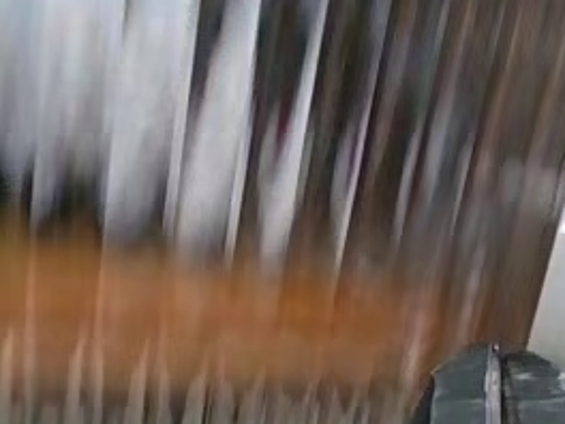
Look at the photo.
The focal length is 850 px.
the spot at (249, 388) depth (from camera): 13cm
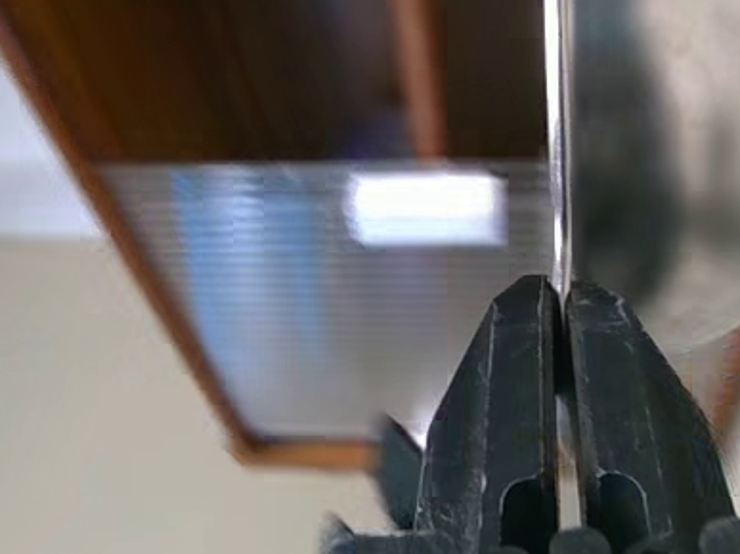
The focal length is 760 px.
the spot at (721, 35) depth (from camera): 11cm
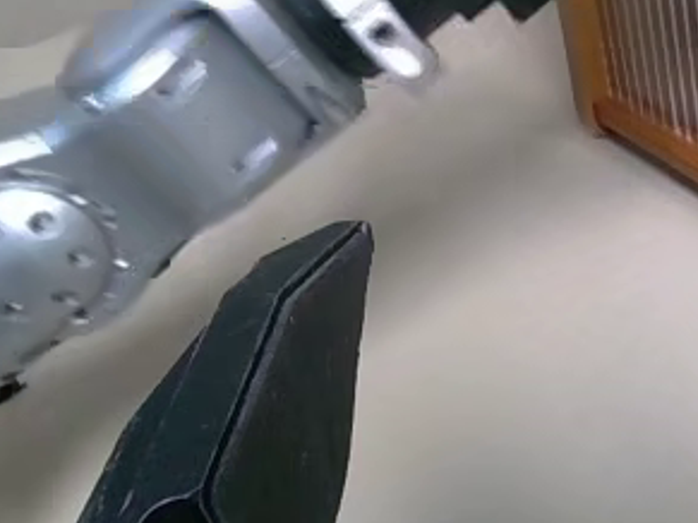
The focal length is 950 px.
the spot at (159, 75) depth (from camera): 20cm
